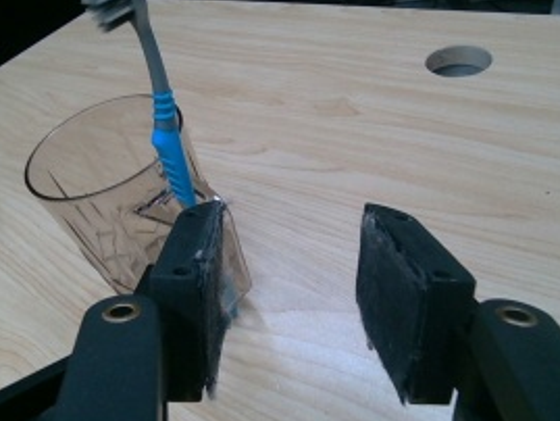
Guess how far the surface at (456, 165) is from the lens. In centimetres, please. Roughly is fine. 30 cm
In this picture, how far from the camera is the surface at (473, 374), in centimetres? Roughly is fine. 7 cm
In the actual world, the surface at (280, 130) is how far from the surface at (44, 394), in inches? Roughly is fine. 12 in
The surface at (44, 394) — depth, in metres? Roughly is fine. 0.06 m
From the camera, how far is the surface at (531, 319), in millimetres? 70 mm
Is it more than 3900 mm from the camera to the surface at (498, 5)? no
